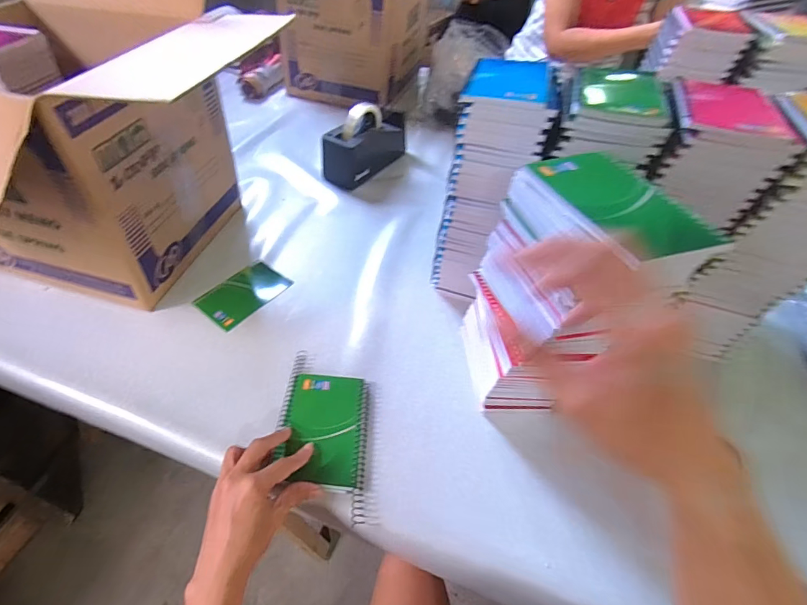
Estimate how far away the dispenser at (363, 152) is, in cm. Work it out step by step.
Opposite edges: (358, 103), (357, 187)
Actual span ≈ 16.9 cm
Apparent span = √((358 - 357)² + (187 - 103)²) = 84 px
Focal length ≈ 410 px
Distance = focal length × actual span / apparent span = 410 × 16.9 / 84 = 82.5 cm
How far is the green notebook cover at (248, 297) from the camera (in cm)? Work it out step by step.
Opposite edges: (208, 319), (275, 270)
Actual span ≈ 12.4 cm
Apparent span = √((275 - 208)² + (319 - 270)²) = 83 px
Distance = focal length × actual span / apparent span = 410 × 12.4 / 83 = 61.3 cm
